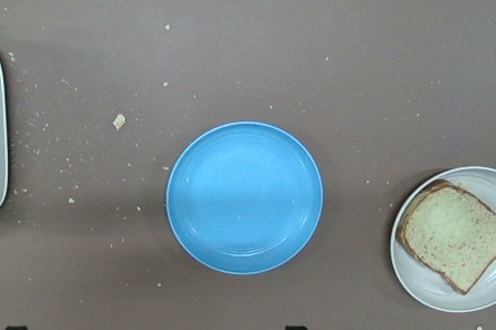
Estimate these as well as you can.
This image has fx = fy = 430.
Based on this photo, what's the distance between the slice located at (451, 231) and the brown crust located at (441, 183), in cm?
Approx. 6.5 cm
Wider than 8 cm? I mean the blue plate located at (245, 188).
Yep
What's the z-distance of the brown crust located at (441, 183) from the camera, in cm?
Approx. 55.4 cm
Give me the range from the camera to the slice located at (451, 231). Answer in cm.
Approx. 55.8 cm
